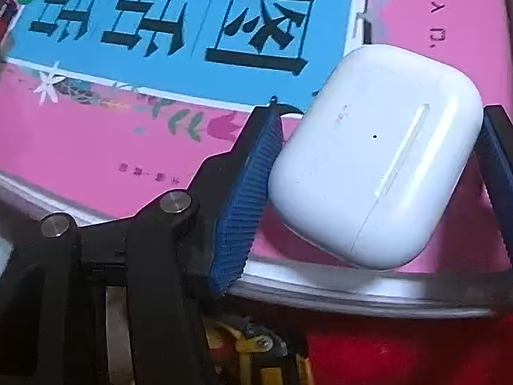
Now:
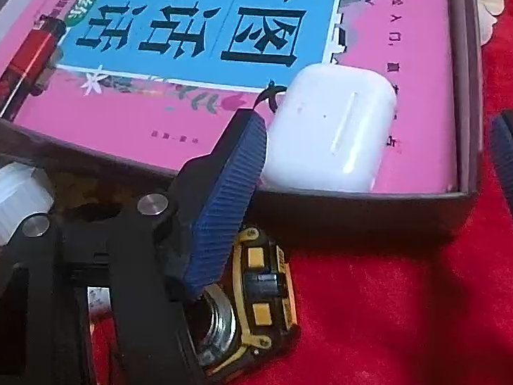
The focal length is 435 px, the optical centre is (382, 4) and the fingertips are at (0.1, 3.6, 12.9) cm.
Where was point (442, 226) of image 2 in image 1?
[496, 306]
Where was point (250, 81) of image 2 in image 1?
[245, 95]
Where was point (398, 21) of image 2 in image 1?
[440, 12]
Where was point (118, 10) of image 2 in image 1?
out of view
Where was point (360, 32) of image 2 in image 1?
[390, 25]
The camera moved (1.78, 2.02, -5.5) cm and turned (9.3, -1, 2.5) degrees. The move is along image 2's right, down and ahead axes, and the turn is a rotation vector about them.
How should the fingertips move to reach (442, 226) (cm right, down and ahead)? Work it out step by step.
Match in image 1: (496, 306)
Lens distortion: too large to triangulate
Depth: about 13.5 cm
Right of the camera: about 2.1 cm
Down from the camera: about 7.6 cm
Offset = (right, down, depth) - fingertips = (2.1, 7.6, 13.5) - (0.1, 3.6, 12.9) = (2.0, 4.0, 0.6) cm
Would closing now pinch that exact spot? no
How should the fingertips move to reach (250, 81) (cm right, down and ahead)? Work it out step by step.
Match in image 1: (245, 95)
Lens distortion: small
Corrected for the turn = (245, 95) rotated by (-9.3, 1, -2.5) degrees = (253, 177)
Parallax in y = 177 - 81 = 96 px
Pixels from centre = 177 - 4 = 173 px
Depth = (focal length * move down - pixels from centre * move ahead) / parallax = (435 * 2.02 - 173 * (-5.5)) / 96 = (878.7 - (-951.5)) / 96 = 1830.2 / 96 = 19.1 cm
Right of the camera: about -6.0 cm
Down from the camera: about 3.5 cm
Offset = (right, down, depth) - fingertips = (-6.0, 3.5, 19.1) - (0.1, 3.6, 12.9) = (-6.1, -0.1, 6.2) cm
Would closing now pinch that exact spot? no
